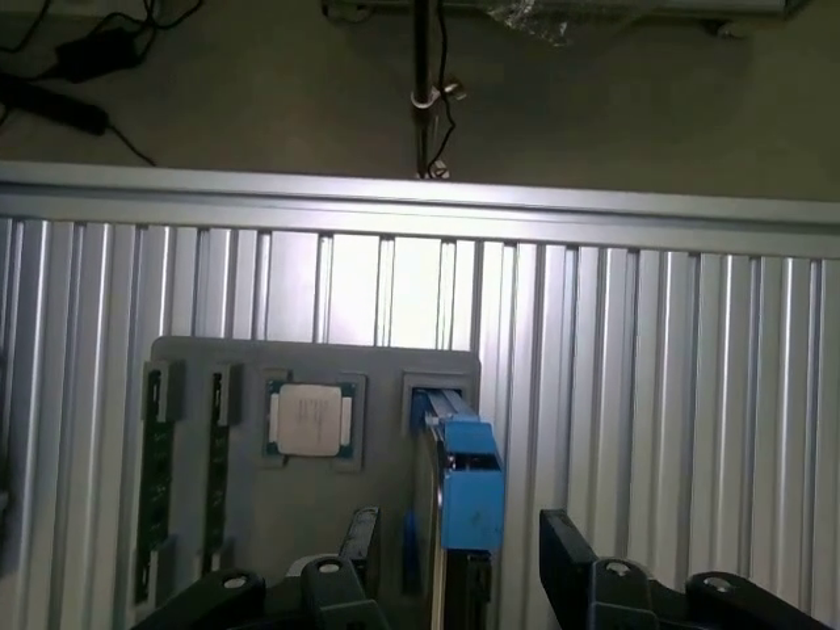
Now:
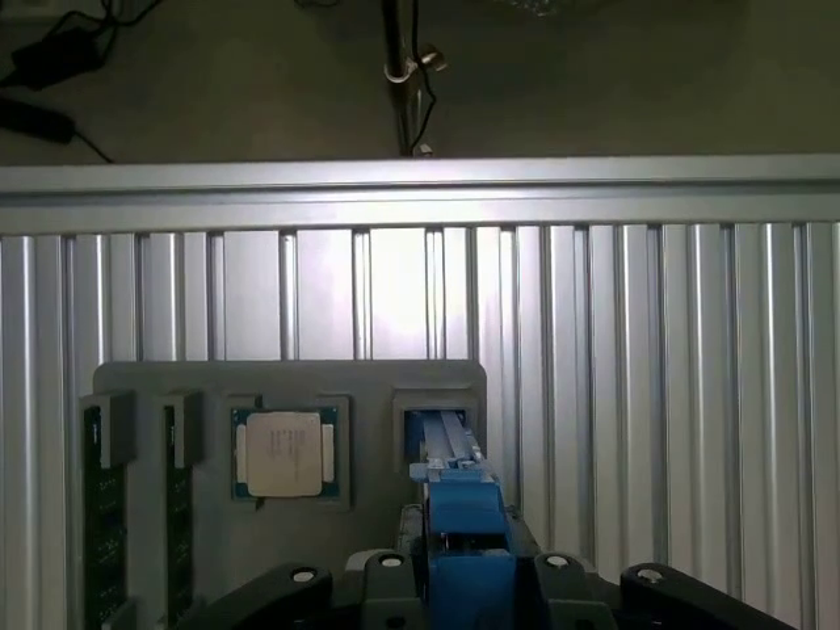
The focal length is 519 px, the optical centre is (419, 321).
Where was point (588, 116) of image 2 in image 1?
[596, 144]
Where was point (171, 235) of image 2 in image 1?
[227, 231]
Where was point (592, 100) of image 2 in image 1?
[601, 129]
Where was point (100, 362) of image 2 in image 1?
[159, 335]
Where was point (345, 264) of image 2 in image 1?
[372, 265]
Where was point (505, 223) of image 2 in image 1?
[511, 240]
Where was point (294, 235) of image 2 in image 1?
[331, 238]
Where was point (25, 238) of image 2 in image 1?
[106, 225]
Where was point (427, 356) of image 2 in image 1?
[435, 346]
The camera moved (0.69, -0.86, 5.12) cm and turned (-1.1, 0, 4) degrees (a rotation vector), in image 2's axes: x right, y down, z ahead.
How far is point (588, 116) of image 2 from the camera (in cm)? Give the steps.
Same point in image 1: (596, 144)
Lens distortion: small
Corrected for the turn = (596, 144) rotated by (1.1, 0, -4) degrees = (584, 121)
Disparity in y = 121 - 116 = 5 px, too small to triangulate
Depth ≈ 110.5 cm
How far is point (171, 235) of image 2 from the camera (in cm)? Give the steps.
Same point in image 1: (227, 231)
Lens distortion: small
Corrected for the turn = (227, 231) rotated by (1.1, 0, -4) degrees = (220, 234)
Disparity in x = 220 - 171 = 49 px
Pixels from centre = 220 - 419 = -199 px
Depth = (focal length * move right - pixels from centre * move ahead) / disparity = (519 * 0.69 - (-199) * 5.12) / 49 = (358.11 - (-1018.88)) / 49 = 1376.99 / 49 = 28.1 cm
